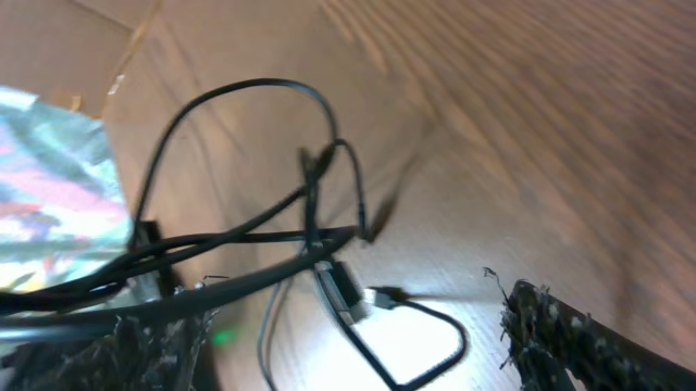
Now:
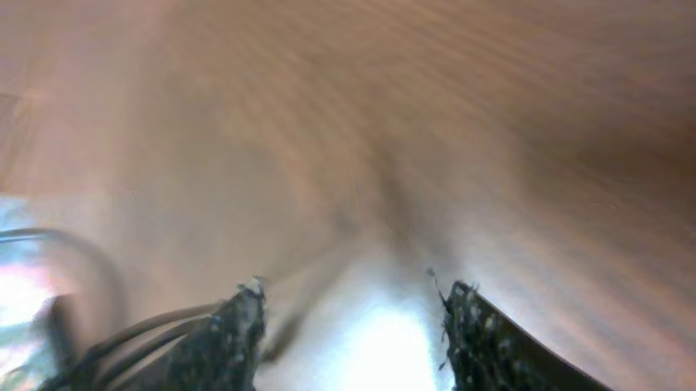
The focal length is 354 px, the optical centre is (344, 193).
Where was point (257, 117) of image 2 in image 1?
[426, 100]
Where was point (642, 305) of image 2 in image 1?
out of view
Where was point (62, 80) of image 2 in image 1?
[158, 20]
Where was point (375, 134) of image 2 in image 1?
[565, 137]
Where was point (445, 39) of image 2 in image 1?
[656, 73]
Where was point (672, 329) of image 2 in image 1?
out of view
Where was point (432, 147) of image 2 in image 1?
[625, 157]
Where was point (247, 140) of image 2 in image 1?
[411, 118]
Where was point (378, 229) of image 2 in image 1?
[555, 214]
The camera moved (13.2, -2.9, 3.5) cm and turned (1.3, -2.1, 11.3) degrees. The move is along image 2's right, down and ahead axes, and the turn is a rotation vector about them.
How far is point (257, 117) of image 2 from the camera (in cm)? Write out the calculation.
In image 1: (426, 100)
Lens distortion: small
Corrected for the turn = (426, 100) rotated by (-1.3, 2.1, -11.3) degrees = (420, 92)
Disparity in x = 420 − 257 = 163 px
Pixels from centre = 420 − 344 = 76 px
Depth = (focal length × move right − pixels from centre × move ahead) ÷ disparity = (354 × 13.2 − 76 × 3.5) ÷ 163 = (4672.8 − 266) ÷ 163 = 4406.8 ÷ 163 = 27.0 cm
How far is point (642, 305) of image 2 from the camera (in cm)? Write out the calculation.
In image 1: out of view, so can't triangulate
Estimated depth ≈ 12.5 cm
